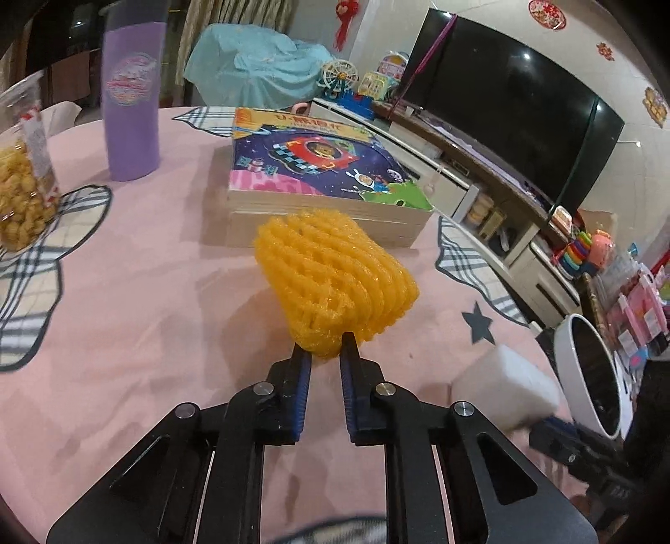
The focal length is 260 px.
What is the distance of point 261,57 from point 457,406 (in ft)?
6.401

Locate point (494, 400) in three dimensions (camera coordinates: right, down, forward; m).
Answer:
(0.102, 0.074, 0.114)

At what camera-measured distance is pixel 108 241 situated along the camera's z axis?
0.146 meters

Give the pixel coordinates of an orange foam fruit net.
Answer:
(335,289)

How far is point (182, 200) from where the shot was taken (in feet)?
0.642

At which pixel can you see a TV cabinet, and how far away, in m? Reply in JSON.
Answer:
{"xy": [482, 184], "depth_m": 1.076}

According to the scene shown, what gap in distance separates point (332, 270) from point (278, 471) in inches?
3.94

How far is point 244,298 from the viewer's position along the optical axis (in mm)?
153

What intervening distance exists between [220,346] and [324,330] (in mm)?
64

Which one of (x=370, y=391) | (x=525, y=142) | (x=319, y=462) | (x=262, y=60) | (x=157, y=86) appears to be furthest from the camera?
(x=262, y=60)

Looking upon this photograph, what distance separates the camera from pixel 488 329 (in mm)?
195

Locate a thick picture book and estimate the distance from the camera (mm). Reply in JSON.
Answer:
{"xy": [318, 176], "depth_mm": 189}

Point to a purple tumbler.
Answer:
(132, 96)

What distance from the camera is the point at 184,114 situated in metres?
0.325

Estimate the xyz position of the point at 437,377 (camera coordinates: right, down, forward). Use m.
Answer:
(0.078, 0.069, 0.152)

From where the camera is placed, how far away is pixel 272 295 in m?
0.161

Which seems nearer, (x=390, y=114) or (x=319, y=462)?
(x=319, y=462)

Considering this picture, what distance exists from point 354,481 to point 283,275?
11.1 cm

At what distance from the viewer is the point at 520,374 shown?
0.354ft

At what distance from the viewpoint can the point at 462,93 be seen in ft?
3.171

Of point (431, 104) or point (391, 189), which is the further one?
point (431, 104)
